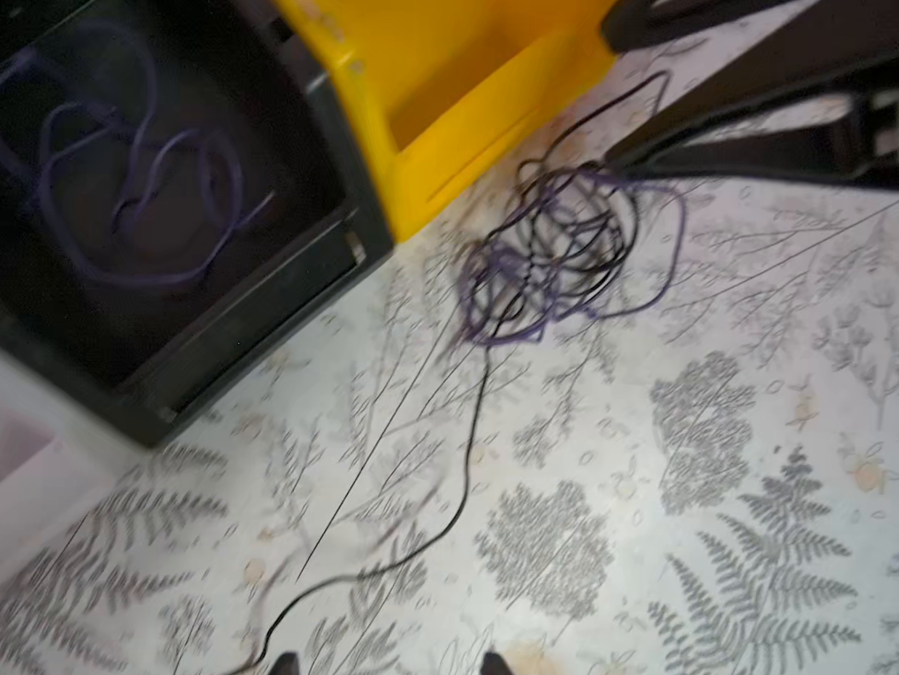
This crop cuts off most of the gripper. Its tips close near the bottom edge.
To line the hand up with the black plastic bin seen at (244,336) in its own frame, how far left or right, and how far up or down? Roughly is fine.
Left: 2 in, up: 1 in.
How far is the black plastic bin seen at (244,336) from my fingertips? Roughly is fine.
5 in.
